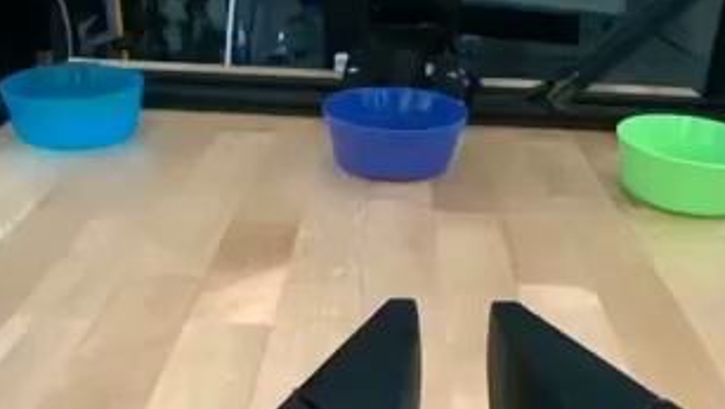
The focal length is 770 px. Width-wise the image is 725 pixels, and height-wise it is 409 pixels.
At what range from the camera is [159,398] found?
0.361 m

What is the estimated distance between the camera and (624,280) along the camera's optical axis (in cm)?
48.1

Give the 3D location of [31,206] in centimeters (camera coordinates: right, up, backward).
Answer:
(-23.4, -0.2, -54.5)

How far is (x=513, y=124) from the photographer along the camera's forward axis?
2.480 feet

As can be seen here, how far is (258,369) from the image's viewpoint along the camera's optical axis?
38.2 centimetres

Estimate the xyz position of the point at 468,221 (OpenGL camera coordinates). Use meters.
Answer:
(0.077, -0.012, -0.554)

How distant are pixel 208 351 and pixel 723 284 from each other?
321 mm

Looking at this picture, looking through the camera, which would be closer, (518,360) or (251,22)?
(518,360)

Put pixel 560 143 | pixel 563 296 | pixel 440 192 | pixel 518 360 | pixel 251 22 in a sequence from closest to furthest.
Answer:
pixel 518 360 < pixel 563 296 < pixel 440 192 < pixel 560 143 < pixel 251 22

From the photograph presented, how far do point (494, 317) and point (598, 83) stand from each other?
0.751m

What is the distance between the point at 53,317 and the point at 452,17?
45.3 cm

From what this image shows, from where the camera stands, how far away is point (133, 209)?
548mm

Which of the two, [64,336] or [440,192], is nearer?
[64,336]

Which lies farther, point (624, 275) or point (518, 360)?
point (624, 275)

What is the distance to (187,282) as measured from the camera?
0.457m

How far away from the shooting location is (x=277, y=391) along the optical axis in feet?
1.211

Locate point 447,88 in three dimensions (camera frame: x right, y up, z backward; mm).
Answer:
(79, 107, -706)

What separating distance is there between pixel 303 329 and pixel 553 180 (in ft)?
0.976

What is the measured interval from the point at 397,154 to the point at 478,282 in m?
0.158

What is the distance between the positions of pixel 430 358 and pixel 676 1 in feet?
1.532

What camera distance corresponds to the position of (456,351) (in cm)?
40.4

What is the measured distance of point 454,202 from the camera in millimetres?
580

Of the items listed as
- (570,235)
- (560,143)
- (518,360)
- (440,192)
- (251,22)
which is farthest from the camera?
(251,22)
